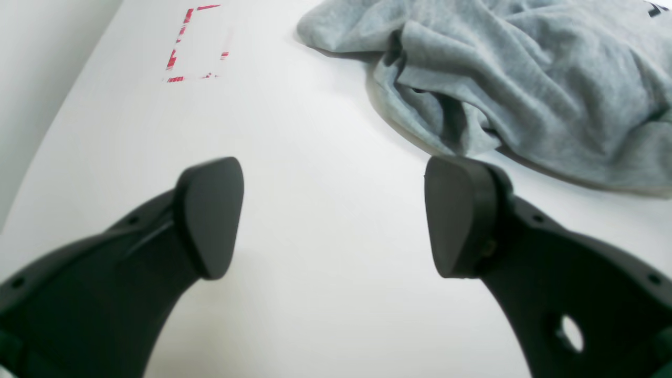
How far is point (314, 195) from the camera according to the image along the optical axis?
24.7 cm

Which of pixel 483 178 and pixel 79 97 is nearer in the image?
pixel 483 178

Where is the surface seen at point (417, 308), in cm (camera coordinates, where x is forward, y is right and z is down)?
(19.5, 5.2, 8.0)

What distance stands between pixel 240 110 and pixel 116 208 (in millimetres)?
154

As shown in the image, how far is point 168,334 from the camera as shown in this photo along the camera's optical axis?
21.3cm

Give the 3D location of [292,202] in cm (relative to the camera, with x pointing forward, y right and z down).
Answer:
(24.7, -4.2, 0.9)

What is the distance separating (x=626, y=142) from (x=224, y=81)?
389 millimetres

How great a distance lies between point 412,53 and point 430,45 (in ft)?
0.057

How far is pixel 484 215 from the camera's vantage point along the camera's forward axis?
0.235ft

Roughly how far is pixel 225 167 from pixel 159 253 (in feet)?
0.113

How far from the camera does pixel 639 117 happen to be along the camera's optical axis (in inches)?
8.45

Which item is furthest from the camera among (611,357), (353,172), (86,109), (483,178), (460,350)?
(86,109)

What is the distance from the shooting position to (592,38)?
0.741 ft

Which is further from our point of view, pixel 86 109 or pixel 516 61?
pixel 86 109

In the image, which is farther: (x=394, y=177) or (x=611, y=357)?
(x=394, y=177)

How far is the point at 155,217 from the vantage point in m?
0.072

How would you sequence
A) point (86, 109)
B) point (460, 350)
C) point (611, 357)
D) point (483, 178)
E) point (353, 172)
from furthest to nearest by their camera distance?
1. point (86, 109)
2. point (353, 172)
3. point (460, 350)
4. point (483, 178)
5. point (611, 357)

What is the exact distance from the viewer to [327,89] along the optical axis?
0.303 metres

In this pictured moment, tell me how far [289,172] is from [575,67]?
248mm

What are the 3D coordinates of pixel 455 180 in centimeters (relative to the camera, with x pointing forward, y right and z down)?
(8.1, 3.2, -0.3)

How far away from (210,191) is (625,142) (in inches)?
11.43

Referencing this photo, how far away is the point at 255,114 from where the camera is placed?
0.998ft

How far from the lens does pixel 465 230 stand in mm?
75
